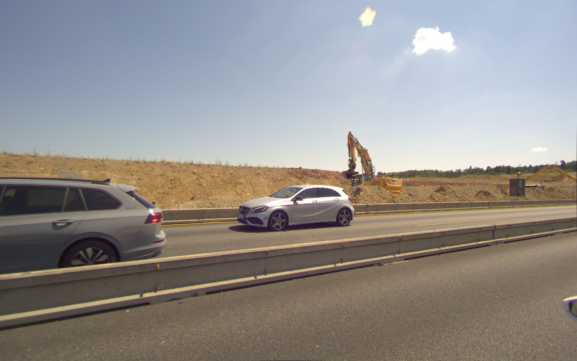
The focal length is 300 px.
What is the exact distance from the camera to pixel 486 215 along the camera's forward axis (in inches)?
574

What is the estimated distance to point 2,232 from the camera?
365cm

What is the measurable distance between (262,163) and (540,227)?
131 ft

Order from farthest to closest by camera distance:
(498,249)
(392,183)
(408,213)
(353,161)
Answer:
(353,161)
(392,183)
(408,213)
(498,249)

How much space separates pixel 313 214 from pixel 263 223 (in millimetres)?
1765

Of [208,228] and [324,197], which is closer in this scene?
[208,228]

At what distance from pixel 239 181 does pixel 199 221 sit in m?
35.9

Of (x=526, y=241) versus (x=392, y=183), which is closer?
(x=526, y=241)

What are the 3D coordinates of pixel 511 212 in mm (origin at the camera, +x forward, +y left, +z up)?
(16032, -11971, -1573)

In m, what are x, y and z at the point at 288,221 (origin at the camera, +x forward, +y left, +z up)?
(9.58, 0.08, -1.21)

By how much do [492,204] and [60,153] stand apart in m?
44.7

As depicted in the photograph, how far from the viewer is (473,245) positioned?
7.34 metres

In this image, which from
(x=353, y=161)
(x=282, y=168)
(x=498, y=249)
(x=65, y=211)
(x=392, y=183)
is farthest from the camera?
(x=282, y=168)

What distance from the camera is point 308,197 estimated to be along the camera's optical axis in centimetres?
1003

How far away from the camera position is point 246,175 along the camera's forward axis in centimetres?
4236

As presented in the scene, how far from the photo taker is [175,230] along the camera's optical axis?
471cm

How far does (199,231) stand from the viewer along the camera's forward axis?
16.4ft

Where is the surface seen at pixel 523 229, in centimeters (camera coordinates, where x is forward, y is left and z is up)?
(889, -698, -134)

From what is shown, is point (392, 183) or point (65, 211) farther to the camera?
point (392, 183)

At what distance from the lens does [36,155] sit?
32502 mm

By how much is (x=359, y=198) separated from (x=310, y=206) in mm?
2348

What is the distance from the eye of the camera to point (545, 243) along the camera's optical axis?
770 centimetres

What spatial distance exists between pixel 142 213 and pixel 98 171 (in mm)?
34381
